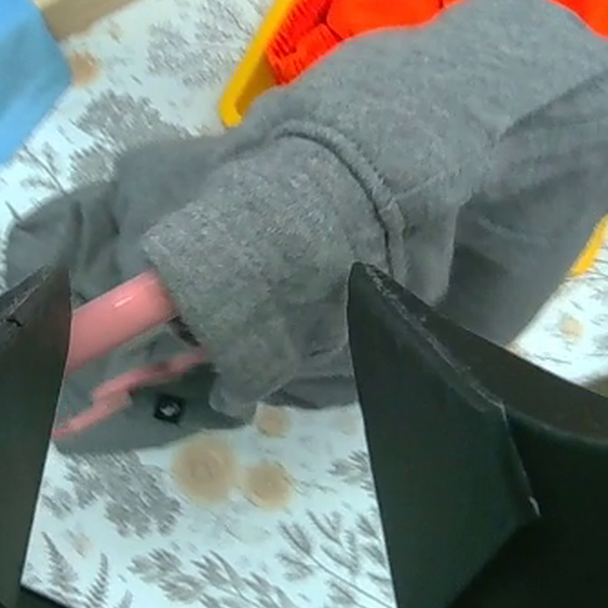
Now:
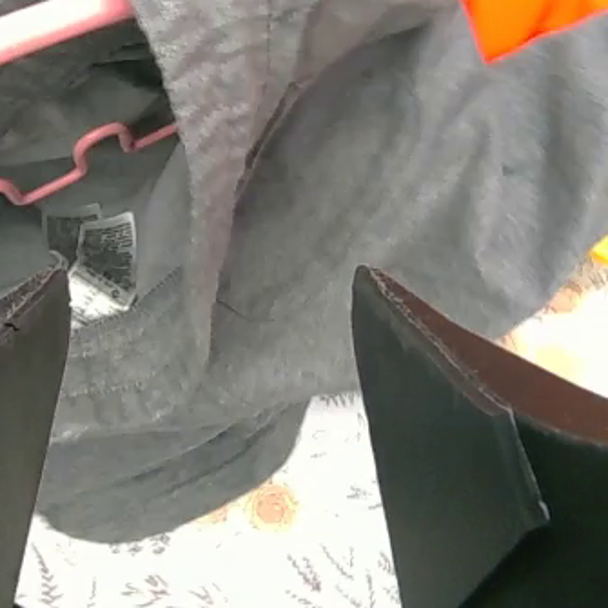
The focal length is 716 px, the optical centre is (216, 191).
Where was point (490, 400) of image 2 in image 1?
on the gripper
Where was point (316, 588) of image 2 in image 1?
[306, 552]
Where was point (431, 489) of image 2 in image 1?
on the gripper
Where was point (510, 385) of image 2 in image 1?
on the gripper
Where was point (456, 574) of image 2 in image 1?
on the gripper
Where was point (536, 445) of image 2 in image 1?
on the gripper
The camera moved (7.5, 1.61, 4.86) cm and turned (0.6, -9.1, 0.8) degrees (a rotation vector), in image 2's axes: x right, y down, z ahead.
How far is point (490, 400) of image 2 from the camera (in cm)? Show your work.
Match in image 1: it moves with the camera, so can't triangulate
Depth by eye ≈ 7.9 cm
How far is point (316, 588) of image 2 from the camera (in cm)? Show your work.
Match in image 1: (306, 552)
Lens distortion: small
Without the rotation = (306, 552) rotated by (-0.6, 9.1, -0.8) degrees = (431, 572)
Shift in x = 431 - 316 = 115 px
Pixels from centre = 431 - 216 = 215 px
Depth = (focal length · move right - pixels from centre · move ahead) / shift = (716 · 7.5 - 215 · 4.86) / 115 = (5370 - 1044.9) / 115 = 4325.1 / 115 = 37.6 cm
